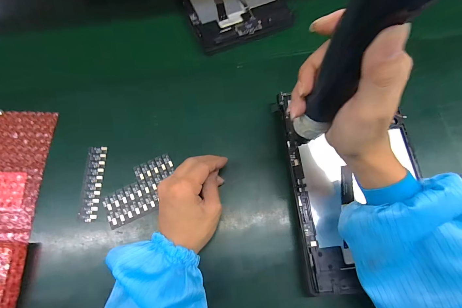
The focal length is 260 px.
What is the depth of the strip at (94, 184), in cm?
33.8
